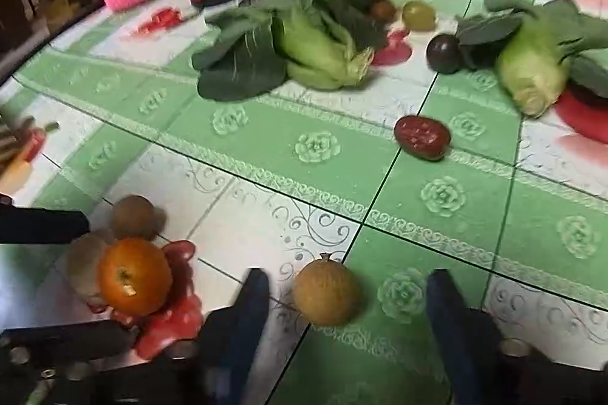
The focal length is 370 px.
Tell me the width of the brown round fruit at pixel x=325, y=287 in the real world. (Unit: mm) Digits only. 24
